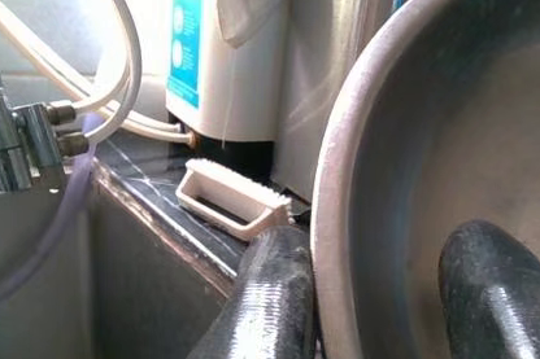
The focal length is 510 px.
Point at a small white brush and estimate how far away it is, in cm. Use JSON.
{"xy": [233, 196], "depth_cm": 30.8}
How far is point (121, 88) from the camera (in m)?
0.27
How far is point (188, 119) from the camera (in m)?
0.38
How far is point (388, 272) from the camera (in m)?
0.11
